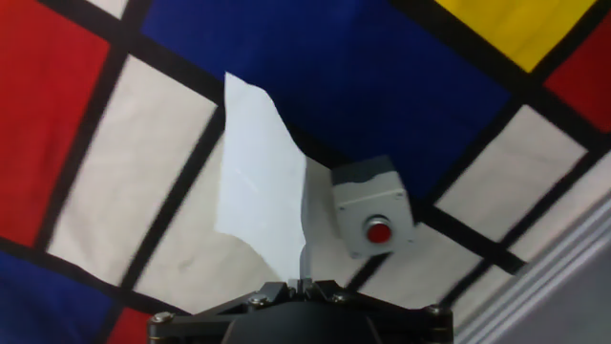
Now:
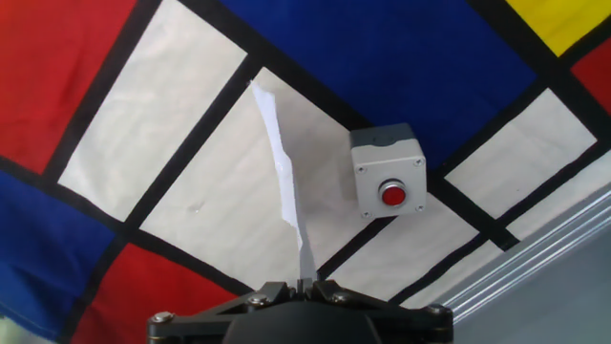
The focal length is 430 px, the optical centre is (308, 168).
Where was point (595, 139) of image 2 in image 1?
[585, 150]
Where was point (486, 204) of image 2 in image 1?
[483, 228]
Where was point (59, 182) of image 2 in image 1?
[48, 251]
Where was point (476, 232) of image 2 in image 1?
[479, 258]
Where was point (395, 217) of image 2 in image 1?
[388, 253]
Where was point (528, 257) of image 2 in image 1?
[537, 279]
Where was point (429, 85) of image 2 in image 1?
[402, 115]
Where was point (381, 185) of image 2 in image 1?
[365, 223]
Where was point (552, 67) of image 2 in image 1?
[524, 84]
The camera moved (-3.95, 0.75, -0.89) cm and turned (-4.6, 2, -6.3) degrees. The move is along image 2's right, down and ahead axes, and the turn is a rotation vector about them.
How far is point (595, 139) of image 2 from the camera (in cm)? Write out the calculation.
Same point in image 1: (585, 150)
Lens distortion: small
Without the rotation = (585, 150) rotated by (4.6, -2, 6.3) degrees = (567, 145)
Parallax in x = 567 − 595 = -28 px
Pixels from centre = 567 − 308 = 259 px
Depth = (focal length × move right − pixels from centre × move ahead) / parallax = (430 × (-3.95) − 259 × (-0.89)) / (-28) = (-1698.5 − (-230.51)) / (-28) = -1467.99 / (-28) = 52.4 cm
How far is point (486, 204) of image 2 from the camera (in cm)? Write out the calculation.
Same point in image 1: (483, 228)
Lens distortion: small
Without the rotation = (483, 228) rotated by (4.6, -2, 6.3) degrees = (459, 210)
Parallax in x = 459 − 486 = -27 px
Pixels from centre = 459 − 308 = 151 px
Depth = (focal length × move right − pixels from centre × move ahead) / parallax = (430 × (-3.95) − 151 × (-0.89)) / (-27) = (-1698.5 − (-134.39)) / (-27) = -1564.11 / (-27) = 57.9 cm
